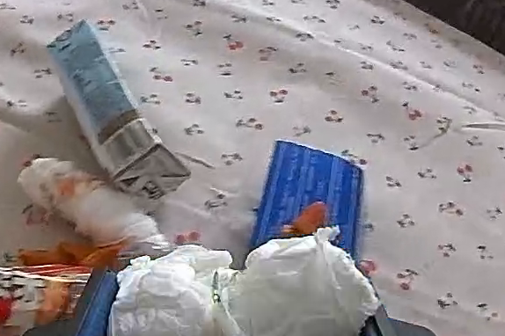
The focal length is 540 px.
Operator: With the flat blue box at <307, 187> as the fixed target, is the light-blue carton at <109, 108> moved down or up in the image?
Robot: down
Operator: Toward the stained tissue, does the light-blue carton at <109, 108> need to move up or down in the image?
Robot: down
Operator: From the camera's view, compared with the stained tissue, is the flat blue box at <307, 187> right or left?
Robot: right
Operator: Which way must the light-blue carton at <109, 108> move to reach the flat blue box at <307, 187>, left or right?
Robot: right
Operator: Is the light-blue carton at <109, 108> narrow enough to fit in a gripper that opens to 3in? (Y/N)
Robot: Y
